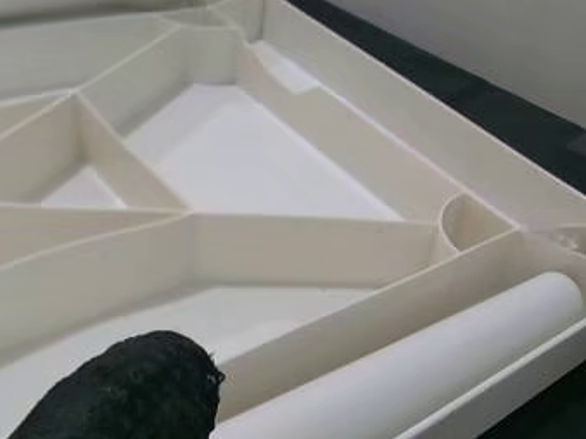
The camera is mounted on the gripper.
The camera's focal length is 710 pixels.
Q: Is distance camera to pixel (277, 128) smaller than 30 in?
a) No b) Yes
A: b) Yes
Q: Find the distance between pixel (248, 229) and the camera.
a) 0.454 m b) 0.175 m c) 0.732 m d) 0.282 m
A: d) 0.282 m
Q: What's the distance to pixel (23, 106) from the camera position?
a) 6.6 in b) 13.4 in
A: b) 13.4 in
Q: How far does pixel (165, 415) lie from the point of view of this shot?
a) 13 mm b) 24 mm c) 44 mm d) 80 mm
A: d) 80 mm
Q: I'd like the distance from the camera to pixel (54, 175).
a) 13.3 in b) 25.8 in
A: a) 13.3 in
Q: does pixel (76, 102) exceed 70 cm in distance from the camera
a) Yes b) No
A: b) No
